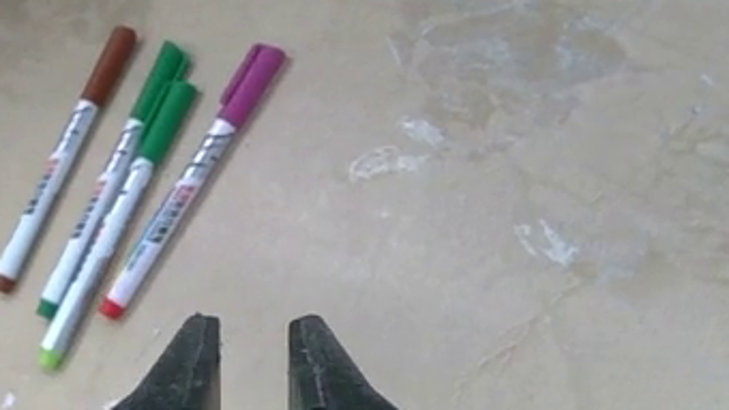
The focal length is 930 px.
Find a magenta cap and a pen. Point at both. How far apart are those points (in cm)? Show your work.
Magenta cap: pixel (262, 65), depth ≈ 41.5 cm
Pen: pixel (123, 41), depth ≈ 45.4 cm
Gap across the image ≈ 7.1 cm
Depth gap = 45.4 - 41.5 = 3.9 cm
Total distance = √(gap across the image² + depth gap²) = √(7.1² + 3.9²) = 8.1 cm
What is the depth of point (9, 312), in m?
0.43
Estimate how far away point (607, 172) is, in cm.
34.2
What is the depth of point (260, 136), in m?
0.41
